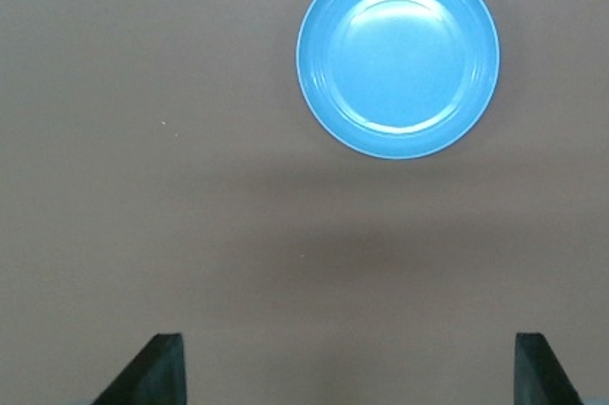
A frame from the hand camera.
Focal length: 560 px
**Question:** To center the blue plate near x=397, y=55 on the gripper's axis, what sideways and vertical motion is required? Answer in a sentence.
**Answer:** Move the gripper 0.020 m to the right and 0.106 m up.

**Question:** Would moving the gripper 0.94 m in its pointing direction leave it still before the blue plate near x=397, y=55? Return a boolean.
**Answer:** False

